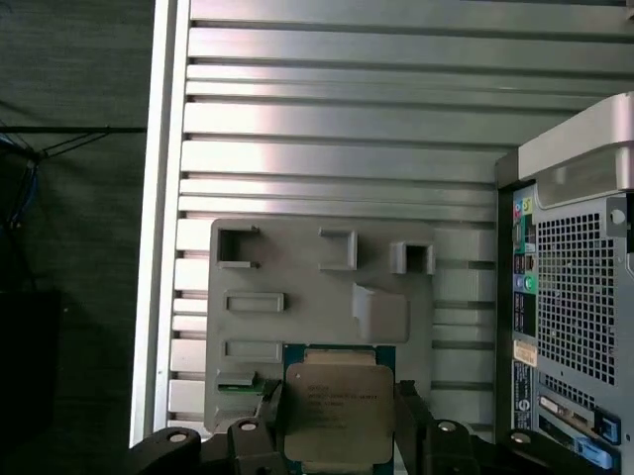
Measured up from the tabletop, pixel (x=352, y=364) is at nine inches.
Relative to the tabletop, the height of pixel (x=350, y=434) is nine inches.
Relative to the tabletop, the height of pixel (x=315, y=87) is zero inches.
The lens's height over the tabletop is fifteen inches.
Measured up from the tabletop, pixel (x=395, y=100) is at zero inches.
